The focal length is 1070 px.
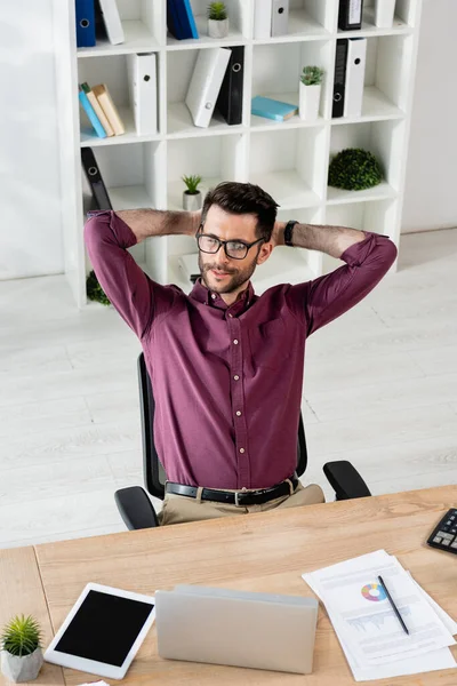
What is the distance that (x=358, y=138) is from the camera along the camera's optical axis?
202 inches

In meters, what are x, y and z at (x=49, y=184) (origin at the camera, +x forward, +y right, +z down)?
(4.76, -0.80, -0.70)

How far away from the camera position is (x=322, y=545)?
2266 millimetres

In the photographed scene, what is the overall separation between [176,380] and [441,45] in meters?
3.03

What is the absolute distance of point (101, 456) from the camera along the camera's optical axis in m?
3.82

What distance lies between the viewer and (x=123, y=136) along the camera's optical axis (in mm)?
4453

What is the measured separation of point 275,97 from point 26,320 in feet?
4.93

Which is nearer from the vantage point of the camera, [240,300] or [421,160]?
[240,300]

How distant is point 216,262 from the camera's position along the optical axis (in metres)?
2.62

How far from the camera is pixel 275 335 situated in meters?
2.71

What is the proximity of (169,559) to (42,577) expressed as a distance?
260 millimetres

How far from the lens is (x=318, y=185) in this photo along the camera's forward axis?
15.9 ft

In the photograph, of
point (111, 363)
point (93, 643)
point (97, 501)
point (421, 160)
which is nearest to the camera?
point (93, 643)

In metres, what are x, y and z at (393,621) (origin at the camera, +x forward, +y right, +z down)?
(2.09, 0.32, 0.54)

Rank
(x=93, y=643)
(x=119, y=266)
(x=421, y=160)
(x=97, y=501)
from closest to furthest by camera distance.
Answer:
(x=93, y=643) → (x=119, y=266) → (x=97, y=501) → (x=421, y=160)

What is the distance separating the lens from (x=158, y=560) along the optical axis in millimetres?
2207

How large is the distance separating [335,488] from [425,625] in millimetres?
588

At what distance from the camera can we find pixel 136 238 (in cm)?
276

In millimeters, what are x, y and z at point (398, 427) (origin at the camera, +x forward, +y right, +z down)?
(4051, 642, 318)

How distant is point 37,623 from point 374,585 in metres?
0.67

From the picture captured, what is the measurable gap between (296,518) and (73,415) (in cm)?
185

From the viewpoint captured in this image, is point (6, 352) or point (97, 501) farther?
point (6, 352)

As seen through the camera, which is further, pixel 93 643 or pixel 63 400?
pixel 63 400
